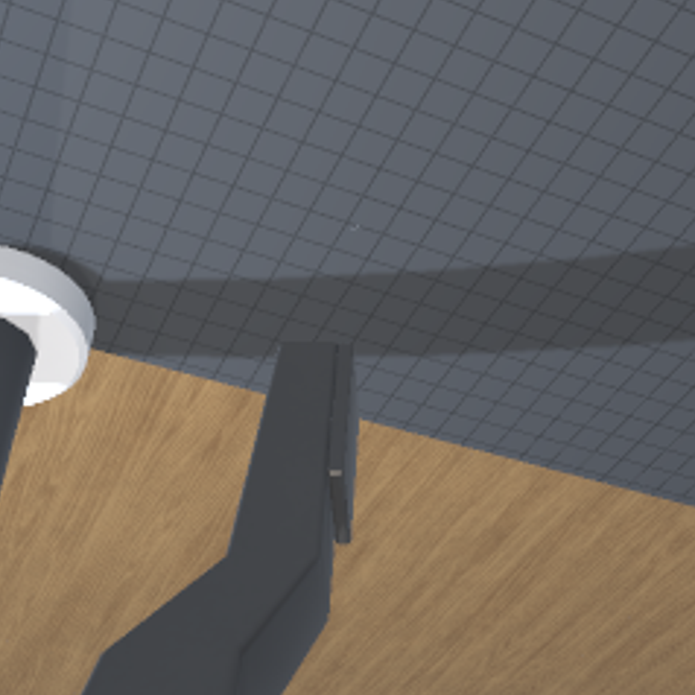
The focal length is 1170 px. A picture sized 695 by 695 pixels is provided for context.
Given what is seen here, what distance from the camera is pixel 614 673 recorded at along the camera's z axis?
2.364 m

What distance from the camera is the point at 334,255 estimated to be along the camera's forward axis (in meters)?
0.507

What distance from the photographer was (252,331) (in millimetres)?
547

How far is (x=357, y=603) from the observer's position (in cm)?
215.2

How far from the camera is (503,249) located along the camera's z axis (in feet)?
1.647

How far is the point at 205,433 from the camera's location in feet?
5.805

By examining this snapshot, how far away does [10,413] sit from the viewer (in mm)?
496

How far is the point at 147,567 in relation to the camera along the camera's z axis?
2.063 m
